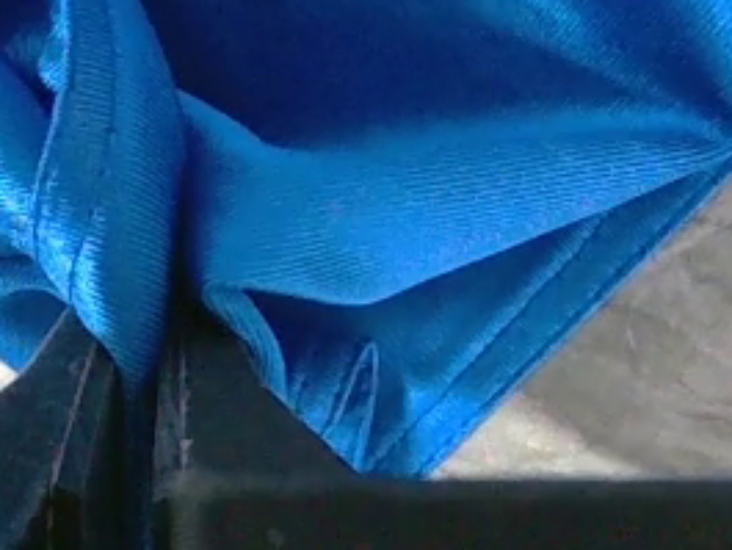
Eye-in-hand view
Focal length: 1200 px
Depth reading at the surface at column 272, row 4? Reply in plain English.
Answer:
The depth of the surface at column 272, row 4 is 0.146 meters.
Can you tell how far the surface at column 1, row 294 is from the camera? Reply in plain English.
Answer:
From where the picture was taken, the surface at column 1, row 294 is about 0.169 meters away.
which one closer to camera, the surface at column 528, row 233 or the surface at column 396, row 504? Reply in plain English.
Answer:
From the camera's viewpoint, the closer of the surface at column 528, row 233 and the surface at column 396, row 504 is the surface at column 396, row 504.
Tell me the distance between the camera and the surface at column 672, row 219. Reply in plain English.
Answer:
From the lens, the surface at column 672, row 219 is about 0.139 meters away.
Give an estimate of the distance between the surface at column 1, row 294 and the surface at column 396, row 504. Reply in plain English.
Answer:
From the surface at column 1, row 294 to the surface at column 396, row 504 it is 0.145 meters.
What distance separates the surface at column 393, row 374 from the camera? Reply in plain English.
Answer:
The surface at column 393, row 374 lies at roughly 0.155 meters from the camera.
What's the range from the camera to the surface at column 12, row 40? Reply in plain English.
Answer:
The distance from the camera to the surface at column 12, row 40 is 0.152 meters.
